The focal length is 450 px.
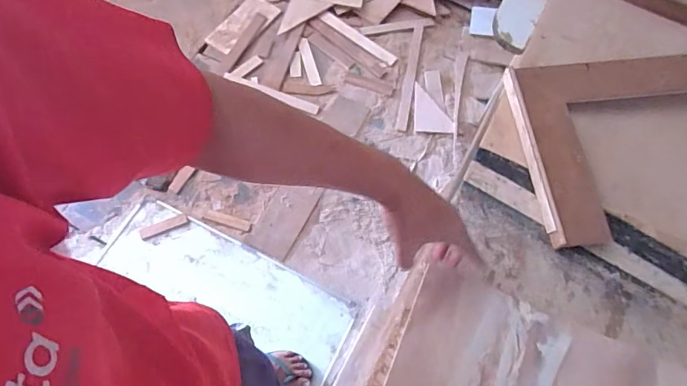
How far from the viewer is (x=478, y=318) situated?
54.1 cm

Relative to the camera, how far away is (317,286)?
1.385 metres

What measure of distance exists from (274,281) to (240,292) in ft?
0.355

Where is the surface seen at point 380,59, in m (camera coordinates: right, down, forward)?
(0.141, -0.503, 1.687)

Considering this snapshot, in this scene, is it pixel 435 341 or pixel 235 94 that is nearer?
pixel 235 94

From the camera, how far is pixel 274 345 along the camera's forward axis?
1.313 metres

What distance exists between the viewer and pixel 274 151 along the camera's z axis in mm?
420

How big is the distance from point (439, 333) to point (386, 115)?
3.872ft

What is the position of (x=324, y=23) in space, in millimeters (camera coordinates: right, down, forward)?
(-73, -657, 1743)

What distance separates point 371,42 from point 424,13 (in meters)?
0.256

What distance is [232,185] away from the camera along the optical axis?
1481 mm

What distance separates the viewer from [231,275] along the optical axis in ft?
4.584

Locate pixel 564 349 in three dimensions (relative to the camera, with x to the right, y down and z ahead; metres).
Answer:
(0.259, 0.184, 0.526)

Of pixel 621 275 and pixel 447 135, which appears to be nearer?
pixel 621 275

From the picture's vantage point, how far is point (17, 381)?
174 mm

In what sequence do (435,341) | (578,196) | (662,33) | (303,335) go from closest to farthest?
(435,341) < (578,196) < (662,33) < (303,335)

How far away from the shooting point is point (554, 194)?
62.0 cm

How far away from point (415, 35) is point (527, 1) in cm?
96.3

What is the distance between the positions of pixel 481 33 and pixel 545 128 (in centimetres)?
123.2

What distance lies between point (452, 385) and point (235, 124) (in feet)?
1.224

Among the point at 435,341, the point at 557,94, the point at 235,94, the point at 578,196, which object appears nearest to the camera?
the point at 235,94

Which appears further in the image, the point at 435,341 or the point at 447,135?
the point at 447,135

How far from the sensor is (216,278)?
1389mm
